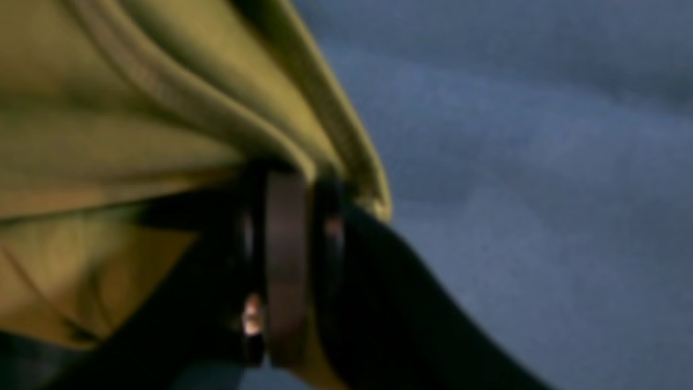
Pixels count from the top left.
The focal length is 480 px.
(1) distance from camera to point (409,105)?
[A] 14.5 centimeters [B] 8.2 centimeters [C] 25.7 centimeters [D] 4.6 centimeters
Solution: A
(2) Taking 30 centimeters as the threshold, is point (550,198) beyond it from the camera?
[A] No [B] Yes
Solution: A
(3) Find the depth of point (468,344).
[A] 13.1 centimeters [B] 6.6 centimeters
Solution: B
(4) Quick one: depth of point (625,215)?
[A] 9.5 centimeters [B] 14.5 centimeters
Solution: B
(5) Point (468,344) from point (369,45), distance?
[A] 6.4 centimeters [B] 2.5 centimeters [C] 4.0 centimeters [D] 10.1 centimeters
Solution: D
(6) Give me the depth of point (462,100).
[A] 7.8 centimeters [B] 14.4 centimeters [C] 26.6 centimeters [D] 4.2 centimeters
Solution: B
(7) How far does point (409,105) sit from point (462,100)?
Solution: 1.5 centimeters
